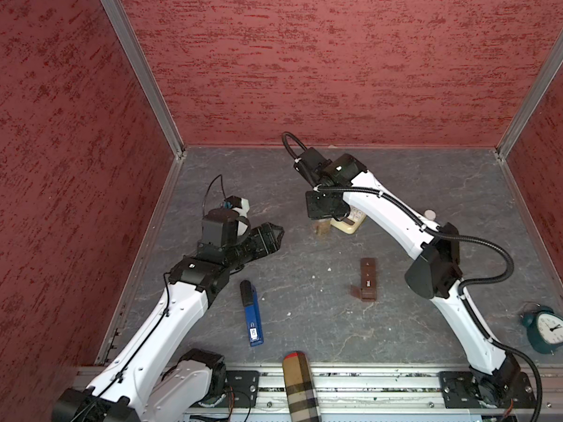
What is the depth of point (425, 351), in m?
0.817
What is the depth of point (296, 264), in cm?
95.6
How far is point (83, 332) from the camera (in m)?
0.797
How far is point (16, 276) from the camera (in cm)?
62.5
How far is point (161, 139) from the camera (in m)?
1.181
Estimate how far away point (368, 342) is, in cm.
83.0
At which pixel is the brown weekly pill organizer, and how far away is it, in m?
(367, 291), 0.892 m
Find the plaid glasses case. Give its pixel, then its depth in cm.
(301, 392), 72.5 cm
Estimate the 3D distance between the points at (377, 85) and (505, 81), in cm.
39.7
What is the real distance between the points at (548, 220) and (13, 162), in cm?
131.8
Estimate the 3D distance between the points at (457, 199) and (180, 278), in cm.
86.6
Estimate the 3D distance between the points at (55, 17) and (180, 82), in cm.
37.7
